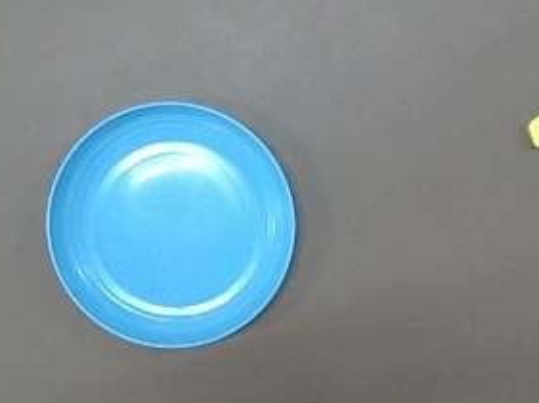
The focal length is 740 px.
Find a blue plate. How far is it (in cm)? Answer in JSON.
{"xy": [172, 226], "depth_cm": 60.7}
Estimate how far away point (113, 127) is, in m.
0.589
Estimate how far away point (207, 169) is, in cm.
60.4
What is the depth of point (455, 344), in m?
0.628
